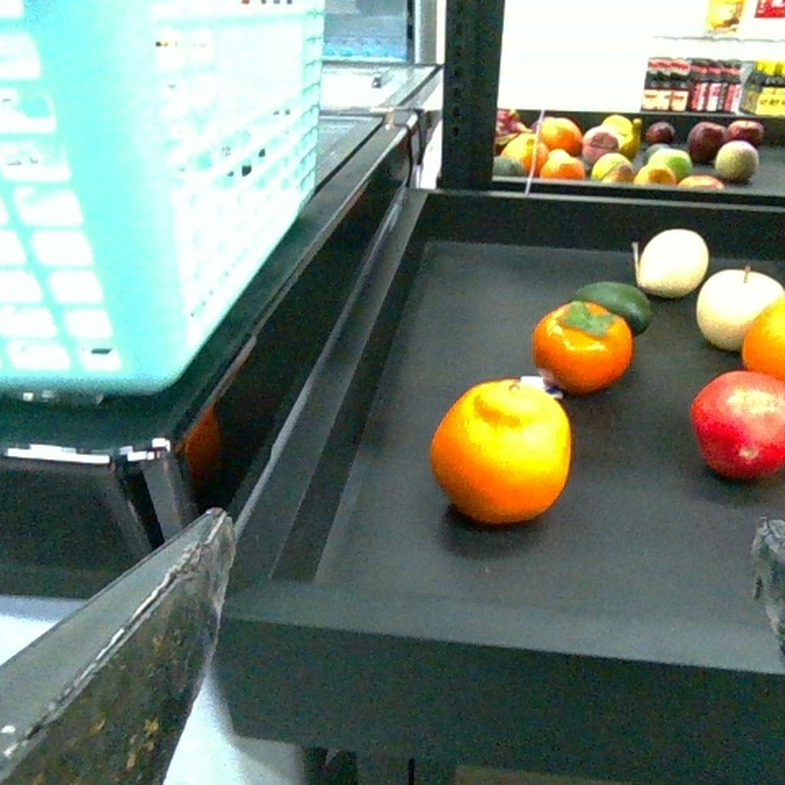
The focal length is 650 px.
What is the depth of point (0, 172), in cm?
20.3
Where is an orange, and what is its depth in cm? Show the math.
Position in the image: (501, 450)
Opposite edges: (495, 379), (508, 524)
Size in pixels = sqrt((508 - 495)^2 + (524 - 379)^2) = 146 px
Physical size ≈ 10.1 cm
Distance from the camera = focal length * physical size / size in pixels = 650 * 10.1 / 146 = 45.0 cm
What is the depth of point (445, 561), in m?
0.429
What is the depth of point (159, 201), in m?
0.219
